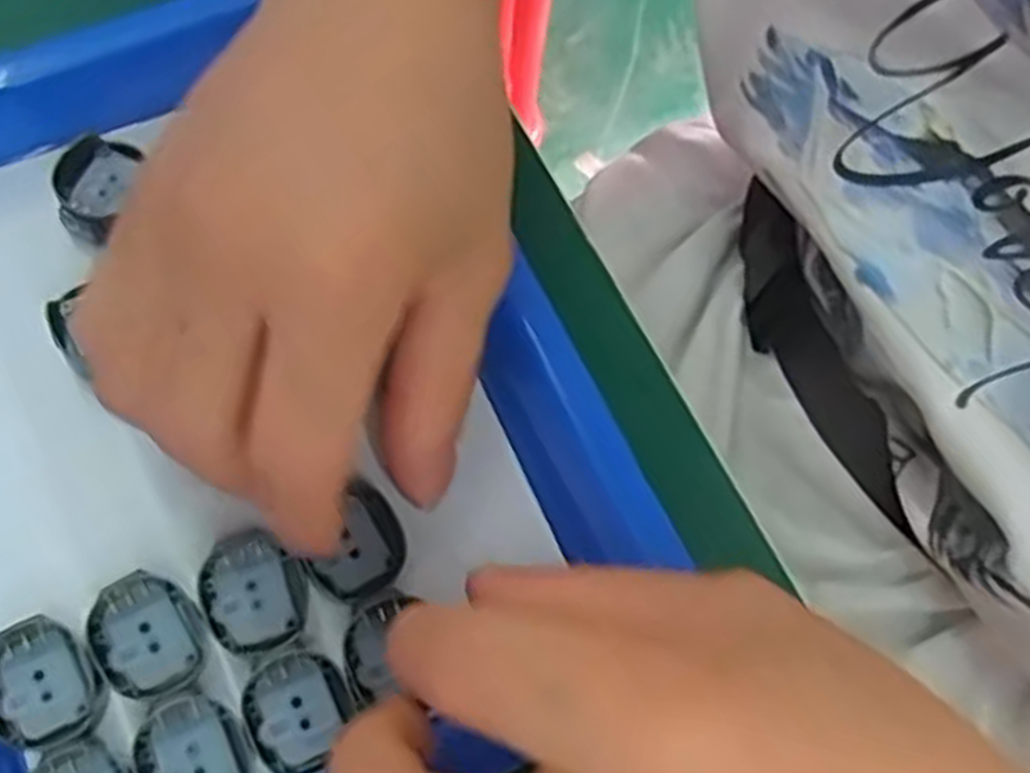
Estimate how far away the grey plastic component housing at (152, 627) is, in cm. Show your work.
Endpoints: (145, 571), (145, 698)
True size ≈ 3.0 cm
Apparent size = 698 - 571 = 127 px
Focal length ≈ 1010 px
Distance from the camera = focal length × true size / apparent size = 1010 × 3.0 / 127 = 23.9 cm
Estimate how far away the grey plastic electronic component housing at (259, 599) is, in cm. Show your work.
Endpoints: (252, 529), (252, 653)
True size ≈ 3.0 cm
Apparent size = 653 - 529 = 124 px
Distance from the camera = focal length × true size / apparent size = 1010 × 3.0 / 124 = 24.4 cm
